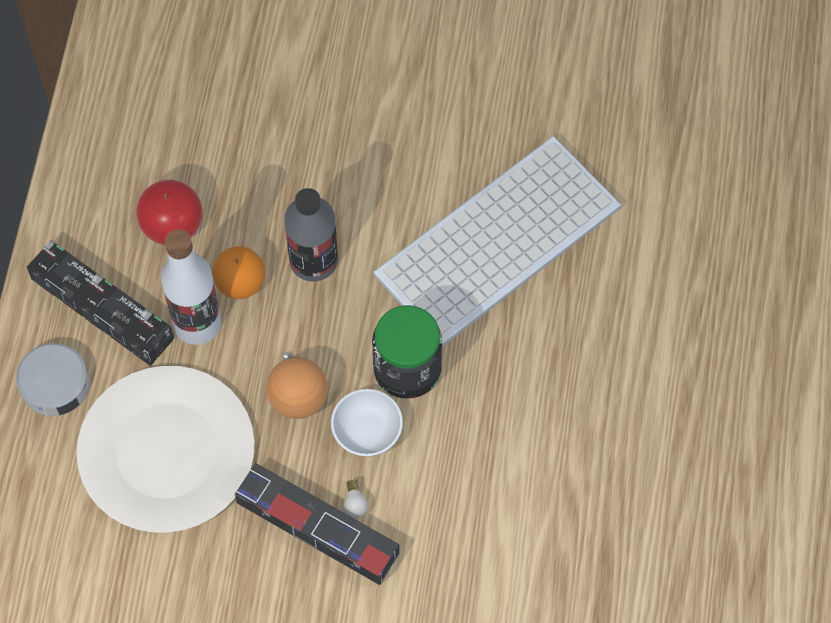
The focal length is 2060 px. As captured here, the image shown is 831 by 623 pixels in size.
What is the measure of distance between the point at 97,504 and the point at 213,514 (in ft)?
0.455

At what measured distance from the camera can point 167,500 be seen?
2.454 m

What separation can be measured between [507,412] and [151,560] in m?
0.463

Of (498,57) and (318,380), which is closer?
(318,380)

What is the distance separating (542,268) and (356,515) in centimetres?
40.2

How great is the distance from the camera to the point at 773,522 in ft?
8.037

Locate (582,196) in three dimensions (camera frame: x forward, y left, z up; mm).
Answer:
(2606, -212, 145)

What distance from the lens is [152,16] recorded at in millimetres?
2733

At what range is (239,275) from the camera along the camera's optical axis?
251.7 cm

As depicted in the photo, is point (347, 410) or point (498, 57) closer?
point (347, 410)

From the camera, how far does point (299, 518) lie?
2.412m

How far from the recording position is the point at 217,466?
2.470m

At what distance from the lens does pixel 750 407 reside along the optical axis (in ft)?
8.231

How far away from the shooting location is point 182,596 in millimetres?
2411

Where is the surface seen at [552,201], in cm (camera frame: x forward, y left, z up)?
(260.7, -17.4, 14.0)

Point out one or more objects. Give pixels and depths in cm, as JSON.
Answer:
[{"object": "can", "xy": [53, 379], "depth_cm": 248.4}, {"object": "box", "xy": [100, 303], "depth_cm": 252.1}]

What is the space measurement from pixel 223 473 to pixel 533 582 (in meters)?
0.391
